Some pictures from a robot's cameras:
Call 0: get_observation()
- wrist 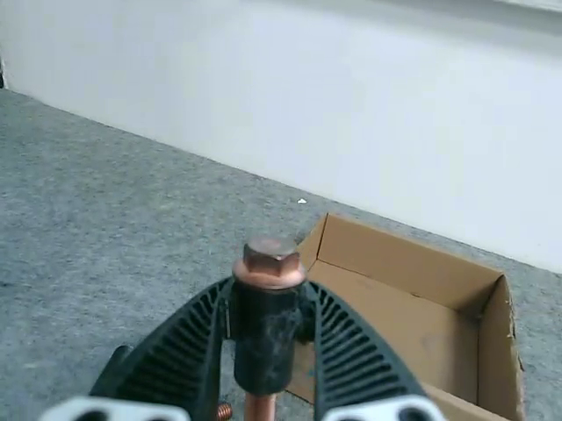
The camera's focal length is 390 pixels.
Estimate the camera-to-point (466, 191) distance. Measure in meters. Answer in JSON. {"result_m": 0.437}
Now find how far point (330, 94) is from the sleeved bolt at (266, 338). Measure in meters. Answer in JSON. {"result_m": 0.384}
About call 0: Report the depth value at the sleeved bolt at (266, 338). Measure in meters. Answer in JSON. {"result_m": 0.111}
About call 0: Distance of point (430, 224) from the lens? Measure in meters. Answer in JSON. {"result_m": 0.468}
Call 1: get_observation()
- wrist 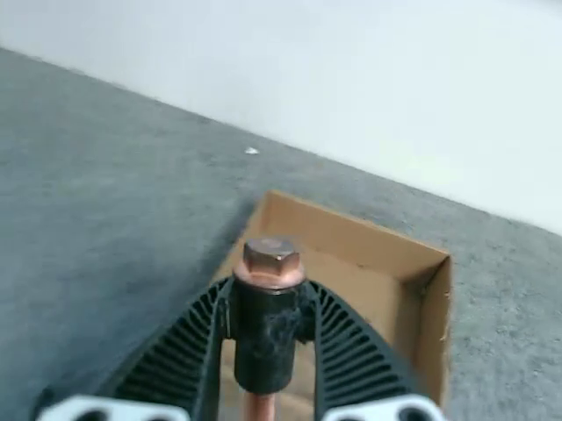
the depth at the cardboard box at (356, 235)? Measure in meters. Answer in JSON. {"result_m": 0.326}
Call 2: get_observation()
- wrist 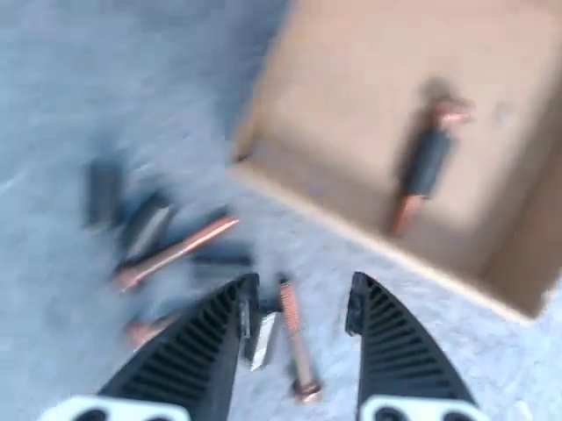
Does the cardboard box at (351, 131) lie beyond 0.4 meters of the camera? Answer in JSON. {"result": false}
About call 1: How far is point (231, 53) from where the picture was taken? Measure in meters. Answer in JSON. {"result_m": 0.416}
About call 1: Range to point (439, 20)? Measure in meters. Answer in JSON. {"result_m": 0.332}
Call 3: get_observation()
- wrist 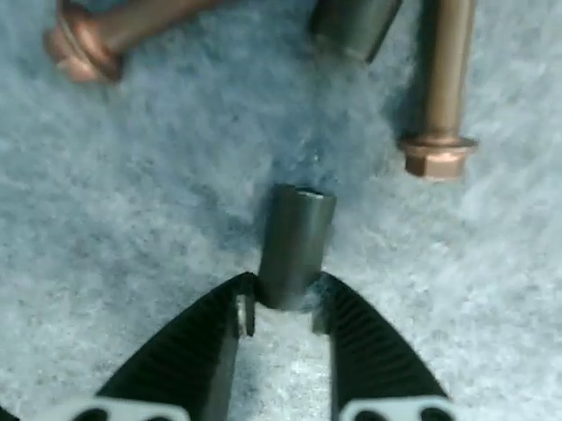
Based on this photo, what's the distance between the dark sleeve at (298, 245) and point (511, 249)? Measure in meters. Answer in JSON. {"result_m": 0.072}
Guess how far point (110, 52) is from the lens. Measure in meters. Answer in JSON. {"result_m": 0.099}
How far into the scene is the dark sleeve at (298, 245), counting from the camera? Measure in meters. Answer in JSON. {"result_m": 0.108}
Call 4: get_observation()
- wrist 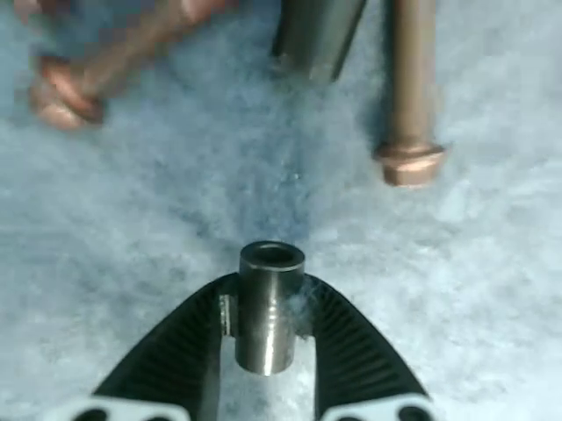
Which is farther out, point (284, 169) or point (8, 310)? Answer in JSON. {"result": "point (8, 310)"}
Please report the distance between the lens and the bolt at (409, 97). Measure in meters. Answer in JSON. {"result_m": 0.102}
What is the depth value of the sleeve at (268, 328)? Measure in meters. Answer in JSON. {"result_m": 0.109}
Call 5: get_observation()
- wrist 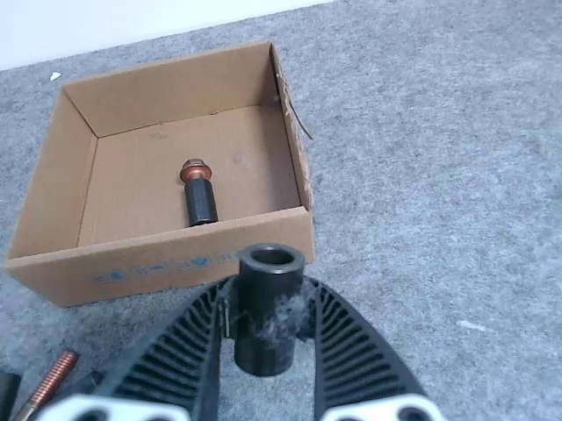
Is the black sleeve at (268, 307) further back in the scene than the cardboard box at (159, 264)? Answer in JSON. {"result": false}
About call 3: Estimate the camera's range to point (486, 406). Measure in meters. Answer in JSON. {"result_m": 0.157}
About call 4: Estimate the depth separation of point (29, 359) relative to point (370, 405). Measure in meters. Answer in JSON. {"result_m": 0.082}
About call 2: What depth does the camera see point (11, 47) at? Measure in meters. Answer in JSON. {"result_m": 0.200}
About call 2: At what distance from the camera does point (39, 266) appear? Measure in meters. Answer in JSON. {"result_m": 0.219}
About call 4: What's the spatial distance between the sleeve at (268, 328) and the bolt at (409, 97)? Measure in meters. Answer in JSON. {"result_m": 0.072}
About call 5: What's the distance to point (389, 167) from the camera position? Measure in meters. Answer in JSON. {"result_m": 0.264}
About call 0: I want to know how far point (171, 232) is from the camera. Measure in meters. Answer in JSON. {"result_m": 0.380}
